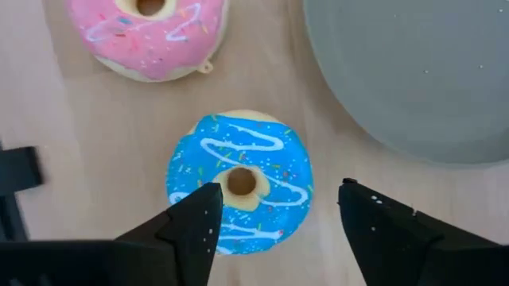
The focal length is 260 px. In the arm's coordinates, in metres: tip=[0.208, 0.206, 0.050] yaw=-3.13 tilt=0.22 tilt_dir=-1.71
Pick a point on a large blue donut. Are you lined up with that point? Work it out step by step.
Large blue donut: at (240, 183)
Going straight down, the gripper lands at: (273, 171)
Gap right in the picture ≈ -0.018 m
Gap up in the picture ≈ -0.010 m
Picture right, in the arm's axes = (cos(yaw), sin(yaw)) = (cos(-3.13), sin(-3.13)) = (-1.000, -0.012)
Picture up, in the arm's axes = (-sin(yaw), cos(yaw)) = (0.012, -1.000)
Move = gap right × picture right + gap up × picture up = -0.018 × (-1.000, -0.012) + (-0.010) × (0.012, -1.000) = (0.018, 0.010) m
Target = tip + move = (0.208, 0.206) + (0.018, 0.010) = (0.226, 0.216) m
Distance to move = √(0.018² + 0.010²) = 0.021 m
Lined up (within 0.02 m)? 0.021 ≥ 0.02, so no
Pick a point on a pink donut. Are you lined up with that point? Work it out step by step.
Pink donut: at (147, 32)
Going straight down, the gripper lands at: (273, 171)
Gap right in the picture ≈ -0.063 m
Gap up in the picture ≈ 0.071 m
Picture right, in the arm's axes = (cos(yaw), sin(yaw)) = (cos(-3.13), sin(-3.13)) = (-1.000, -0.012)
Picture up, in the arm's axes = (-sin(yaw), cos(yaw)) = (0.012, -1.000)
Move = gap right × picture right + gap up × picture up = -0.063 × (-1.000, -0.012) + 0.071 × (0.012, -1.000) = (0.064, -0.070) m
Target = tip + move = (0.208, 0.206) + (0.064, -0.070) = (0.272, 0.136) m
Distance to move = √(0.064² + (-0.070)²) = 0.095 m
Lined up (within 0.02 m)? 0.095 ≥ 0.02, so no
